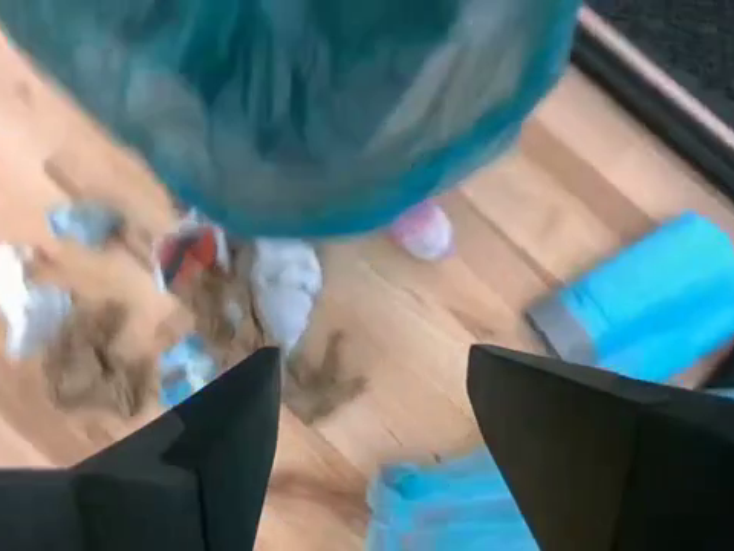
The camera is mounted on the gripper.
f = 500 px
Prompt: Is the point at (728, 430) or the point at (413, 328) the nearer one?
Response: point at (728, 430)

Prompt: Need depth of the point at (713, 363) from the camera. (in centimetres)
Response: 40.8

Prompt: Camera-to-point at (560, 167) range in centimetres?
Response: 41.3

Prompt: How far away does the point at (152, 323) sit from the point where this was shot in centimetres?
Response: 39.3

Prompt: The point at (731, 361) is less than 100 centimetres from camera, true? Return a boolean.
Response: True

